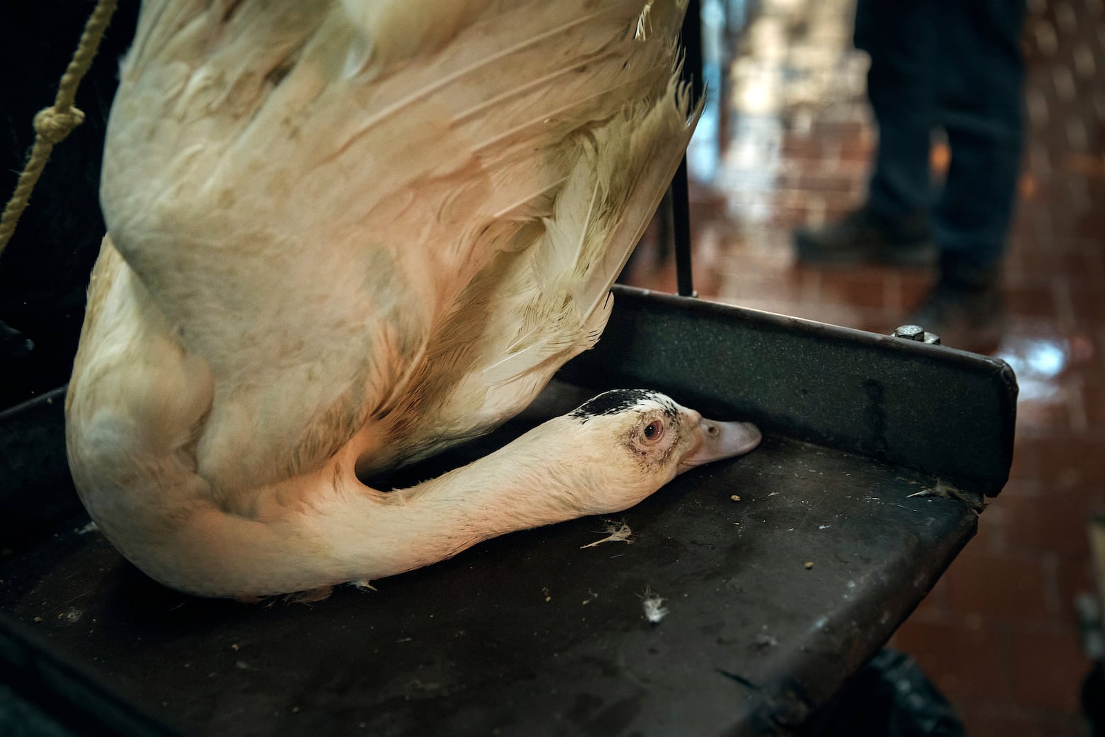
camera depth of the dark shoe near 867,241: 2.7 m
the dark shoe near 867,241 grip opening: 0.1 m
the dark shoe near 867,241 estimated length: 0.3 m
